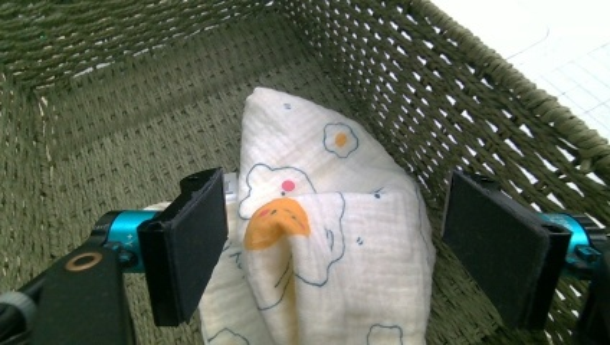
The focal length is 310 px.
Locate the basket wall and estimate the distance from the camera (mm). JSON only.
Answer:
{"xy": [466, 94], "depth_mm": 153}

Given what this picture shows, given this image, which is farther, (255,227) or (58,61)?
(58,61)

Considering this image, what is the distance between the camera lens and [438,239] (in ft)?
0.692

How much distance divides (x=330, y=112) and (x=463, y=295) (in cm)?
15.1

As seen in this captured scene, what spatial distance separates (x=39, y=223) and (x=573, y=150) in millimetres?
304

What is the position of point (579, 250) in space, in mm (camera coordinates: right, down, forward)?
(60, 17, 68)

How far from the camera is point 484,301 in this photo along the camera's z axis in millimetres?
194

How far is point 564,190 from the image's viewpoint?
0.128m

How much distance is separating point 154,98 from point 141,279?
6.23 inches

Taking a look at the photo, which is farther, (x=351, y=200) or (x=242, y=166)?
(x=242, y=166)

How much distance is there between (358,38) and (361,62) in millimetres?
18

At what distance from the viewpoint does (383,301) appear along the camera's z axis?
0.136m

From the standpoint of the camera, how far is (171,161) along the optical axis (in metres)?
0.248

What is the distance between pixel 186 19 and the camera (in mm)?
299

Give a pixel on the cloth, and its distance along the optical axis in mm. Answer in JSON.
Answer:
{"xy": [324, 252], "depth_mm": 123}

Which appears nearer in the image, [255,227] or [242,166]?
[255,227]

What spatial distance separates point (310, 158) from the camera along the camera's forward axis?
0.213 metres

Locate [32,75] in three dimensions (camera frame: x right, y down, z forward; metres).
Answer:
(-0.239, -0.085, 0.271)

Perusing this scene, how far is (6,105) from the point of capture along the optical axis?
0.239 meters
